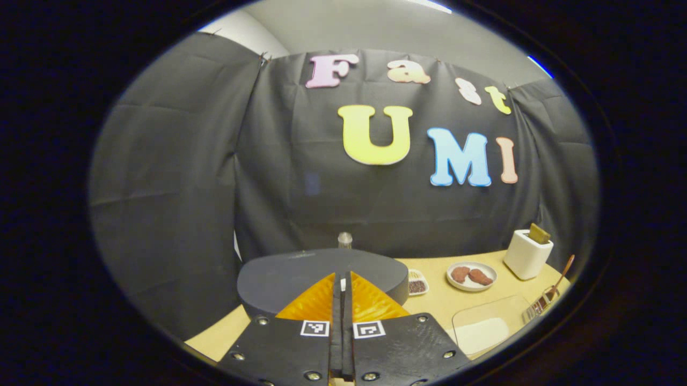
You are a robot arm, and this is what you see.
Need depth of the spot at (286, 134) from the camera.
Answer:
approx. 78.2 cm
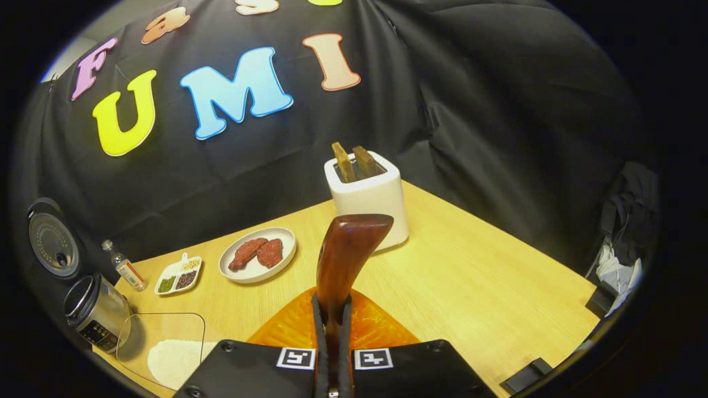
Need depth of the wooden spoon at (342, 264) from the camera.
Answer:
approx. 10.0 cm
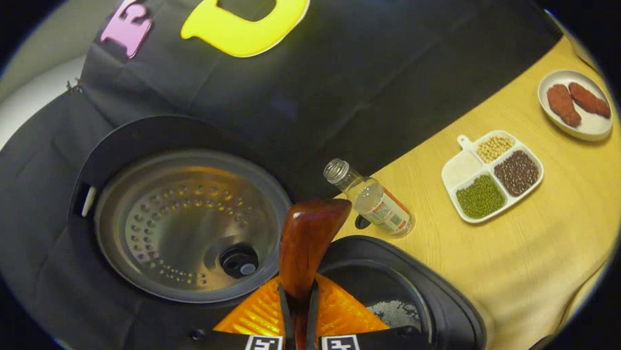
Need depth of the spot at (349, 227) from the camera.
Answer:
approx. 50.8 cm
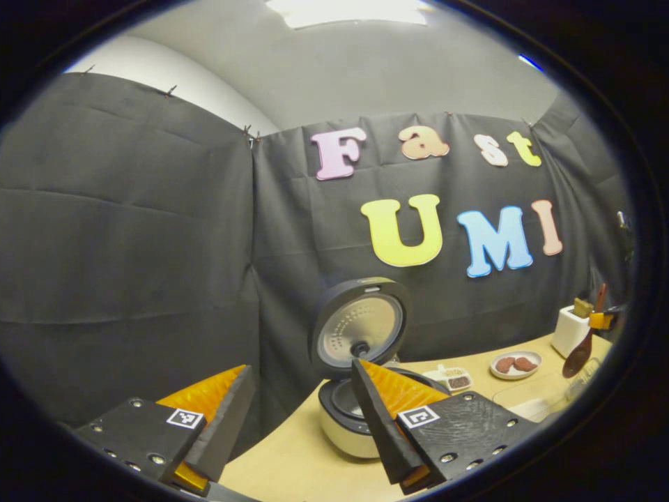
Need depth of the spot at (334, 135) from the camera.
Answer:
approx. 110.3 cm
